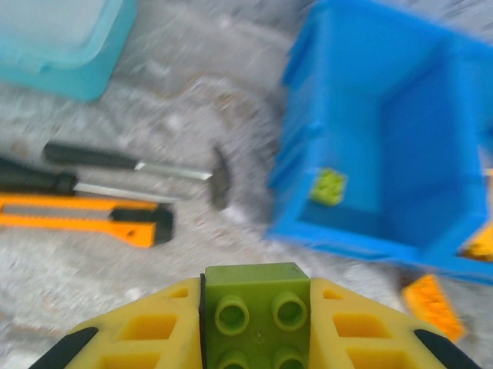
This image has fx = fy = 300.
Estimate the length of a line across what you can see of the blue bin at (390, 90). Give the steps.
Real size ≈ 24.3 cm
Edges: (377, 260), (410, 15)
Size in pixels = √((410 − 377)² + (260 − 15)²) = 247 px
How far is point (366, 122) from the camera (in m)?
0.381
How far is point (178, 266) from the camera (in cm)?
27.3
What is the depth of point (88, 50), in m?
0.239
